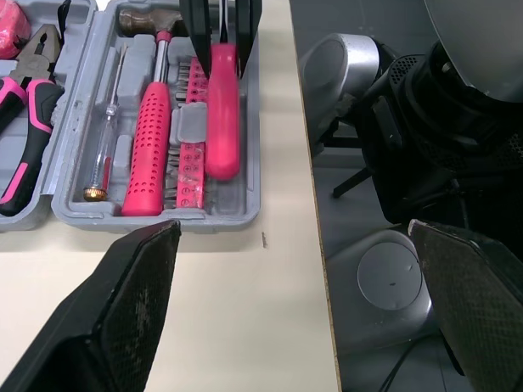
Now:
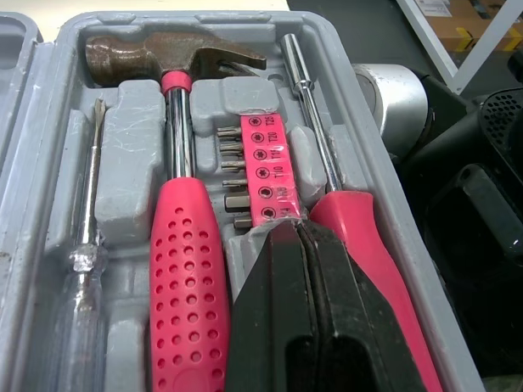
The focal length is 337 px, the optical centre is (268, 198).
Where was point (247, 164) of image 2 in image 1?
[189, 80]
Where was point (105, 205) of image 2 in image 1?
[121, 89]
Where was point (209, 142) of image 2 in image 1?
[175, 69]
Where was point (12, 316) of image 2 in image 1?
[82, 123]
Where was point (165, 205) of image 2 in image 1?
[147, 92]
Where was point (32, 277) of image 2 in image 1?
[90, 112]
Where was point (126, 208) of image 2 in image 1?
[130, 91]
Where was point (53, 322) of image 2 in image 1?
[97, 130]
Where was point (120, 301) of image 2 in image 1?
[124, 129]
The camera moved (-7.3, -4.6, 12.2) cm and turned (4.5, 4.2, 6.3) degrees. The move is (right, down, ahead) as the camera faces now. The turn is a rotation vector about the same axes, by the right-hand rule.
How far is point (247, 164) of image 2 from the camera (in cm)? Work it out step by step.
Match in image 1: (189, 80)
Lens distortion: small
Without the rotation = (189, 80) rotated by (-4.5, -4.2, -6.3) degrees = (154, 117)
Disparity in x = 154 - 247 = -93 px
Pixels from centre = 154 - 268 = -114 px
Depth = (focal length * move right - pixels from centre * move ahead) / disparity = (337 * (-7.3) - (-114) * 12.2) / (-93) = (-2460.1 - (-1390.8)) / (-93) = -1069.3 / (-93) = 11.5 cm
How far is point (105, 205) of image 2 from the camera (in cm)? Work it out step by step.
Match in image 1: (121, 89)
Lens distortion: small
Without the rotation = (121, 89) rotated by (-4.5, -4.2, -6.3) degrees = (84, 132)
Disparity in y = 132 - 205 = -73 px
Pixels from centre = 132 - 198 = -66 px
Depth = (focal length * move down - pixels from centre * move ahead) / disparity = (337 * (-4.6) - (-66) * 12.2) / (-73) = (-1550.2 - (-805.2)) / (-73) = -745 / (-73) = 10.2 cm
